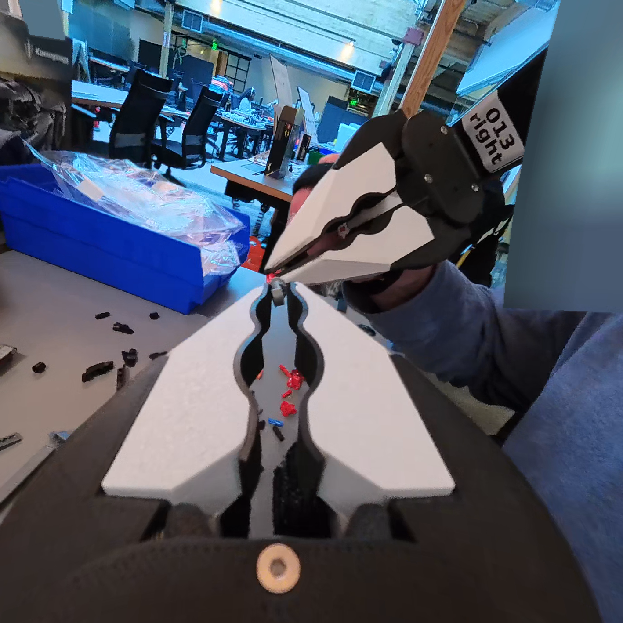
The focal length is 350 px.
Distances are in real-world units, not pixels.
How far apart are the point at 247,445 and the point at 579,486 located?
23.8cm

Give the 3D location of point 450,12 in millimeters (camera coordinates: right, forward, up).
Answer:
(1148, 3288, 2566)

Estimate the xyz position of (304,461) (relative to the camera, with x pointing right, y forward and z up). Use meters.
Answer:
(-0.002, 0.073, -0.032)

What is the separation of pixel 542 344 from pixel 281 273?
326 mm

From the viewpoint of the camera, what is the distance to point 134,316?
0.417 meters

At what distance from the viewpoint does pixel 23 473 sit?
217 mm

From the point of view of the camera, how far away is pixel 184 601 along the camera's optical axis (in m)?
0.043

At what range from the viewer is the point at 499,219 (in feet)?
6.466

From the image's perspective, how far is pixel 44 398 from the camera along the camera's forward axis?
0.278 meters

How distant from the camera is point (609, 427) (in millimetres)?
225

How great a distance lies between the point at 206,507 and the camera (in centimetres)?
6.6

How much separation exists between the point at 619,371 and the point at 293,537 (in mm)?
242

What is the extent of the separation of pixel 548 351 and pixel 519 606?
15.21 inches

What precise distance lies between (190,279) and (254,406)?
379mm

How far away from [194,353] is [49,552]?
0.167 feet

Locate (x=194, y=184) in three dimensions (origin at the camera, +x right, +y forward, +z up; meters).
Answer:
(-1.389, 3.991, 1.443)

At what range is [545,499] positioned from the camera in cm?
23.4

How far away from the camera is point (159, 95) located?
2138mm
